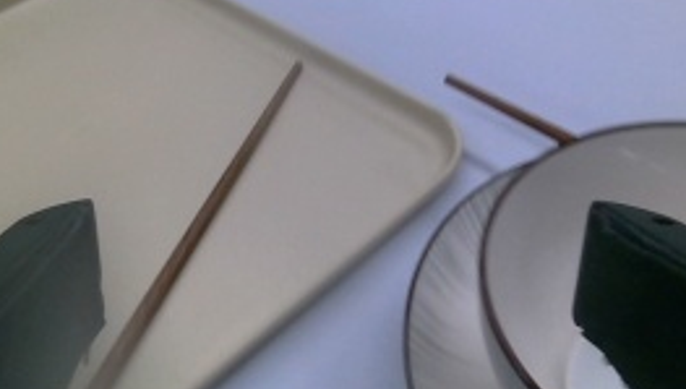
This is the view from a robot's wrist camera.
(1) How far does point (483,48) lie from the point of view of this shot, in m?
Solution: 0.332
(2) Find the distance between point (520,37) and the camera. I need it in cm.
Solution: 33.4
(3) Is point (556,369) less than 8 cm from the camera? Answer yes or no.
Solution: no
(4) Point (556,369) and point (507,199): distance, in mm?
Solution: 50
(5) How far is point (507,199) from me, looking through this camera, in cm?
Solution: 17.0
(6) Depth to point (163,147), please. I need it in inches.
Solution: 11.9
